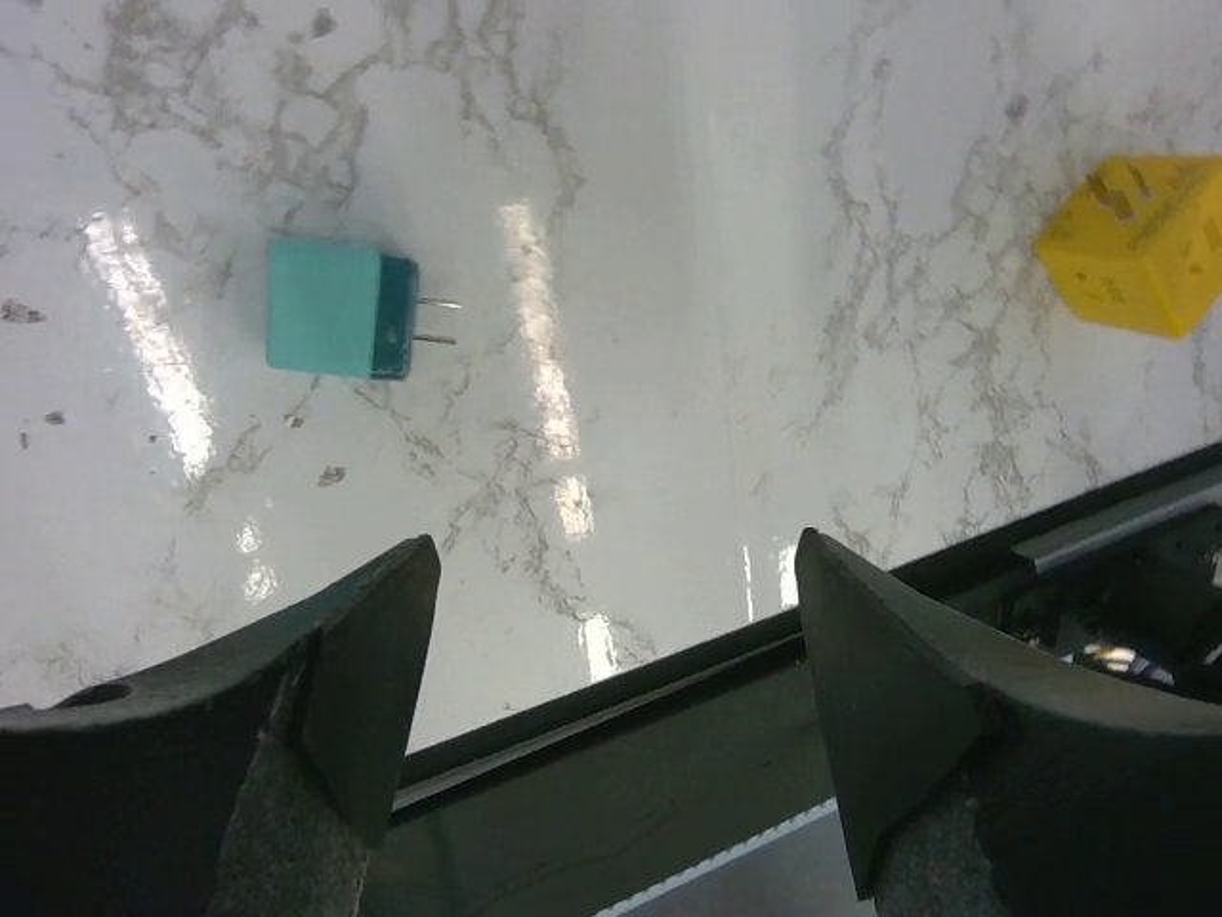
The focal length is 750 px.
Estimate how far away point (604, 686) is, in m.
0.367
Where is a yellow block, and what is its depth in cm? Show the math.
Position in the image: (1131, 249)
Opposite edges: (1129, 157), (1129, 327)
Size in pixels = 327 - 157 = 170 px
True size ≈ 8.0 cm
Depth = focal length · true size / size in pixels = 750 · 8.0 / 170 = 35.3 cm
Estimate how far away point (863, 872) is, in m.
0.109
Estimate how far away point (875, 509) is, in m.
0.393
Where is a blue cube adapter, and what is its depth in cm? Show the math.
Position in the image: (340, 297)
Opposite edges: (268, 301), (414, 316)
Size in pixels = √((414 - 268)² + (316 - 301)²) = 147 px
True size ≈ 4.4 cm
Depth = focal length · true size / size in pixels = 750 · 4.4 / 147 = 22.4 cm
